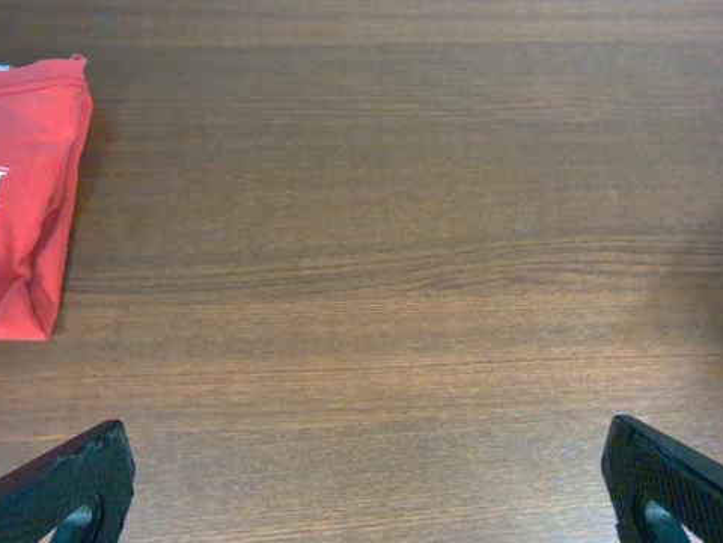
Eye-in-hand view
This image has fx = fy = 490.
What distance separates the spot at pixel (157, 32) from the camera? Depth: 50.1 cm.
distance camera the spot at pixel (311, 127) I'd estimate 45.7 cm.
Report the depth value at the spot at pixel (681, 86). 49.2 cm or so.
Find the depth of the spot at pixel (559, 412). 35.9 cm, roughly.
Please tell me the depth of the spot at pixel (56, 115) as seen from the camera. About 40.3 cm.
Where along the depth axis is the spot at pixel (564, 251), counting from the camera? Roughly 41.1 cm.
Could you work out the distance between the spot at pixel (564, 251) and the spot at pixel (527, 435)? I'd say 15.7 cm.
